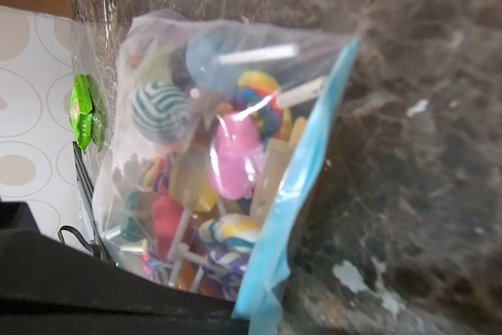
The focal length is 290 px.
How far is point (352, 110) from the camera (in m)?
0.07
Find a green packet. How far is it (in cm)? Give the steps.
Pixel: (82, 102)
Endpoints: (81, 75), (81, 148)
Size in the image = 148 - 75 = 73 px
Physical size ~ 8.7 cm
Depth = focal length * physical size / size in the image = 290 * 8.7 / 73 = 34.6 cm
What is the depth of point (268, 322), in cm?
10.1
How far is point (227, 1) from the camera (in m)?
0.10
